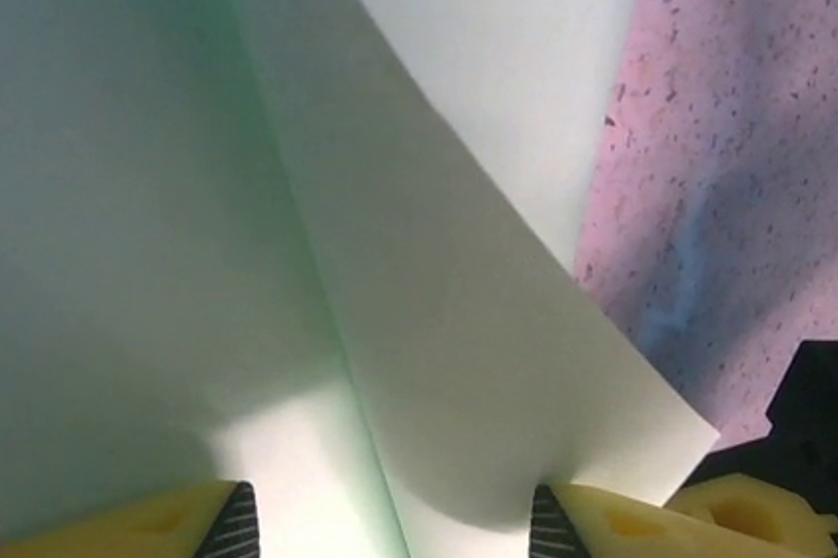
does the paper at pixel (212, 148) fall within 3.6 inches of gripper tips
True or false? True
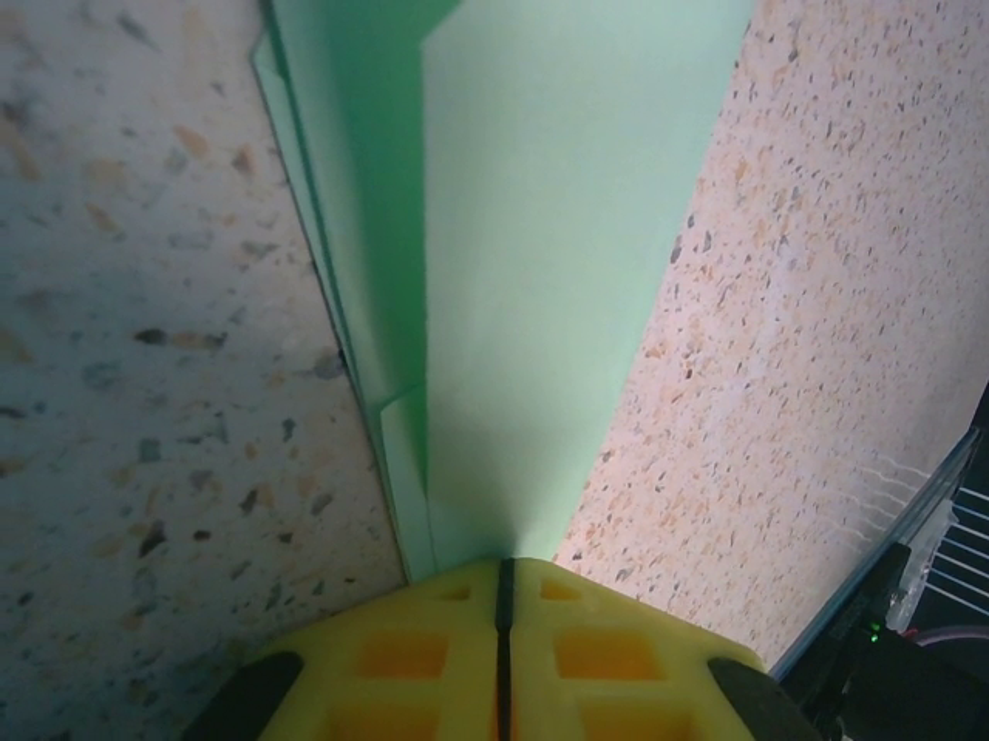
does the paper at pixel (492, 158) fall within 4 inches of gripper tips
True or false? True
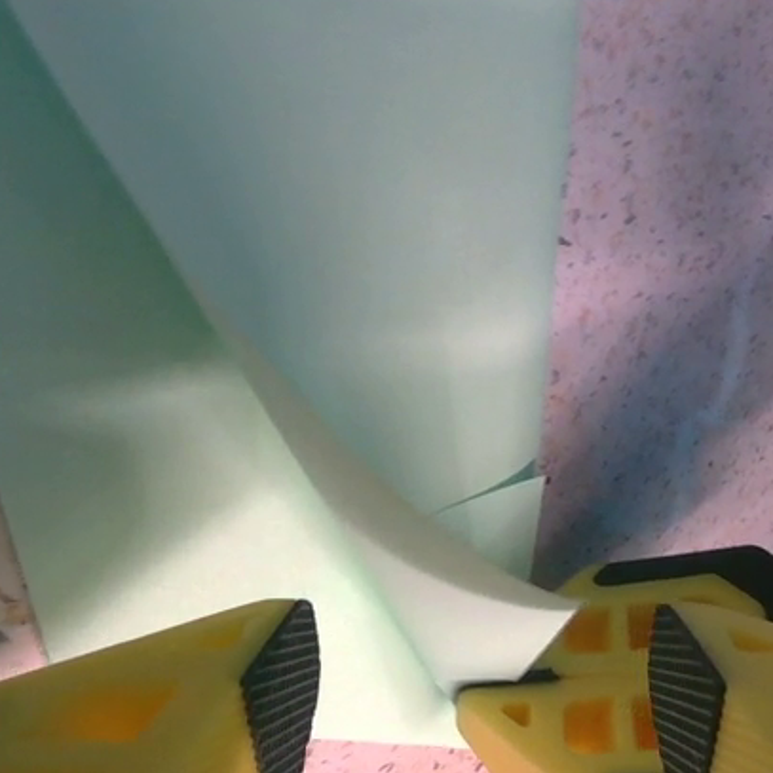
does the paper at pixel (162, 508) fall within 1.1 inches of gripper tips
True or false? False
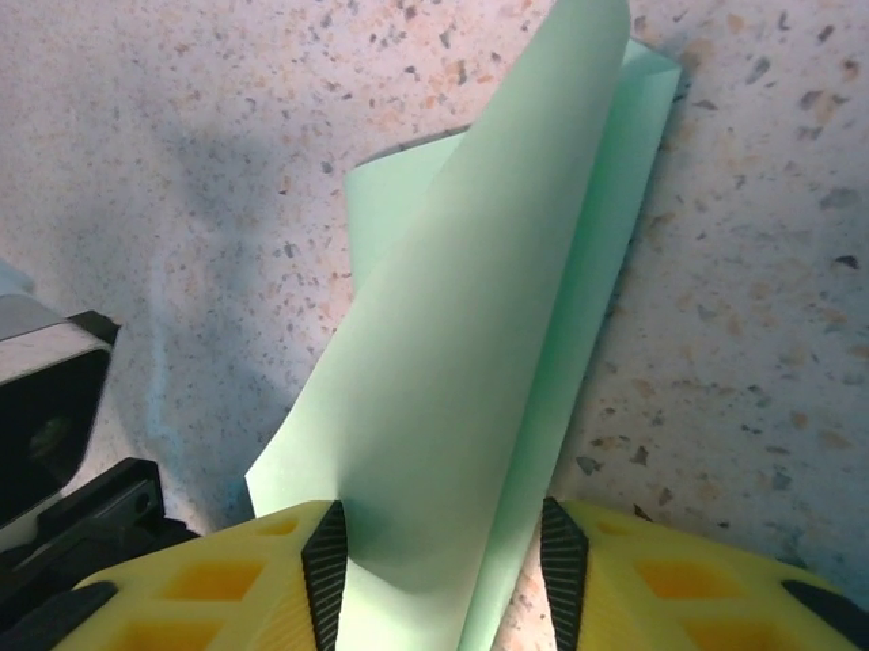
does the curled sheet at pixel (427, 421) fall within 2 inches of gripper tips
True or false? True
